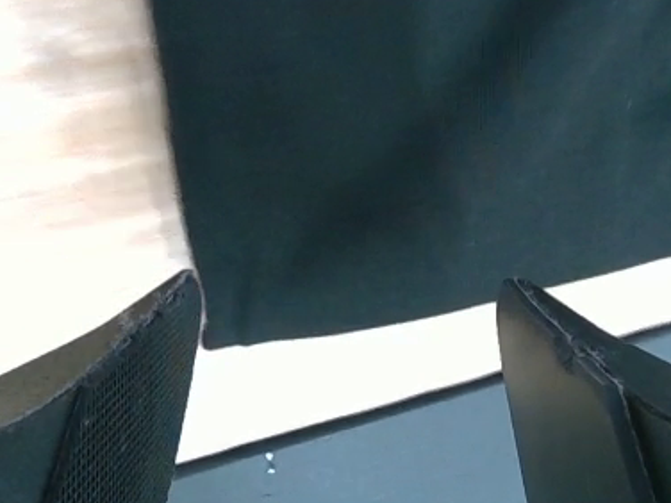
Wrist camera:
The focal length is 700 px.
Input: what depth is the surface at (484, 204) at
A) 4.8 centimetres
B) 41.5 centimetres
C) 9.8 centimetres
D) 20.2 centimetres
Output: D)
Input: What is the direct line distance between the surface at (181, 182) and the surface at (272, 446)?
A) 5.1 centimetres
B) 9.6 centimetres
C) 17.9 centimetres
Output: B)
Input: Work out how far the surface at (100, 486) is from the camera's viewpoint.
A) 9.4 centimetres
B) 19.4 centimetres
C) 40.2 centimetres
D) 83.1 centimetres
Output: A)
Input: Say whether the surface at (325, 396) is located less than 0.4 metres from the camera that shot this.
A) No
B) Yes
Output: B)
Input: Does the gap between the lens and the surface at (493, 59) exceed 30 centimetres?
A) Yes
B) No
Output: B)
